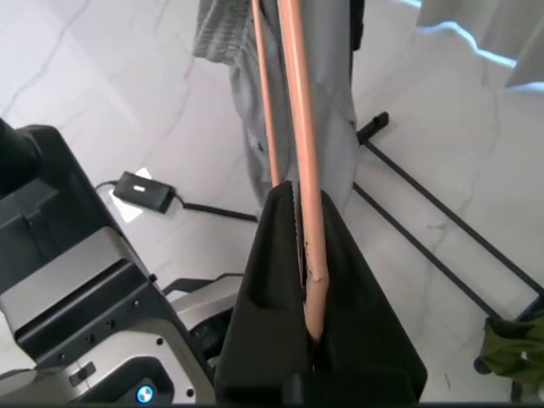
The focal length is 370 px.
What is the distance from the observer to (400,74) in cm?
137.9

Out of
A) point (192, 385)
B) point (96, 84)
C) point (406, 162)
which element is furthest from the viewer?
point (96, 84)

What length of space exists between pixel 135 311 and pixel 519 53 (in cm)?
146.4

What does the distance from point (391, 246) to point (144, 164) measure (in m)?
0.919

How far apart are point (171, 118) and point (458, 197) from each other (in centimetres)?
106.8

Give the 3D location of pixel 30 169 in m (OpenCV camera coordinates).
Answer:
(-0.308, -0.044, 0.457)

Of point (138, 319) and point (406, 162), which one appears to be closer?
point (138, 319)

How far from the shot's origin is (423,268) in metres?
1.084

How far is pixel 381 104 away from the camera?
1335 mm

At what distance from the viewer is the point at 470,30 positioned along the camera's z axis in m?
1.367

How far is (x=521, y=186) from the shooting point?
44.95 inches

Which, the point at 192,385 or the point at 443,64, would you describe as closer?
the point at 192,385

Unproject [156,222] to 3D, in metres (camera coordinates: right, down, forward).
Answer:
(-0.399, 0.065, 1.261)

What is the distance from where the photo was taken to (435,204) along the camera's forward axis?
3.777 feet

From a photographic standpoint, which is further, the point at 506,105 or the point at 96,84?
the point at 96,84

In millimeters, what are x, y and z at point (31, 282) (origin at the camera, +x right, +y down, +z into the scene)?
(-270, 88, 402)

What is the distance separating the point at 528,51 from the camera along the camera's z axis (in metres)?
1.155

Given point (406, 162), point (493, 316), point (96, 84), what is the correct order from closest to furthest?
1. point (493, 316)
2. point (406, 162)
3. point (96, 84)

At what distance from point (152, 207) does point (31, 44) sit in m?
1.156

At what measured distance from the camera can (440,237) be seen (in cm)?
111.2

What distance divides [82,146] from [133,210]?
38.4 cm

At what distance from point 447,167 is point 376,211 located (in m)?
0.280

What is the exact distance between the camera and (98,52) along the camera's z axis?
1.624m
